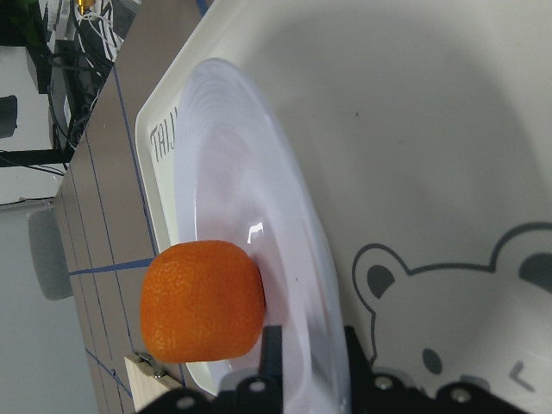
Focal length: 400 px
- Relative to the claw's center line in the wrist camera, how far up or down is the orange @ (202, 302)? Use centimetres. Number only. Count up as positive.
= 0.9
- Relative to the claw's center line in the wrist camera, how far up or down is the white round plate @ (242, 194)? Use centimetres. Number only. Count up as positive.
= 5.9
- Should the hand be moved left or right to match up with the white round plate @ (242, 194)?
= left
- Which way should the end effector shift to line up with the orange @ (202, 302), left or right?
= left
- how much further forward from fingertips to the orange @ (202, 302)
Use centimetres. Number only.
= 3.7
- Project the fingertip-to-white round plate @ (242, 194) vector onto the approach axis: how long is it? Use centimetres. Number only.
= 8.2
